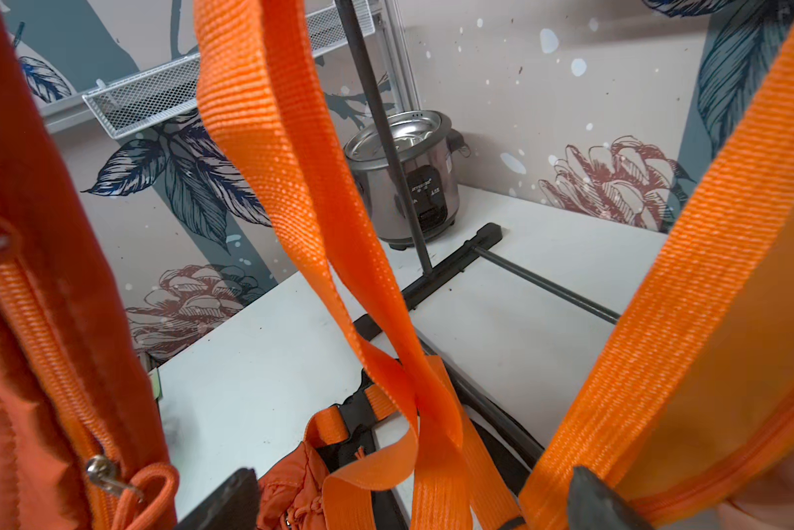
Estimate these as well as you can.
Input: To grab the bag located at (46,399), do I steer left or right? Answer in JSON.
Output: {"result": "left"}
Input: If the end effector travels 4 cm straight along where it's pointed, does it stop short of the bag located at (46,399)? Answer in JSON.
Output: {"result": false}
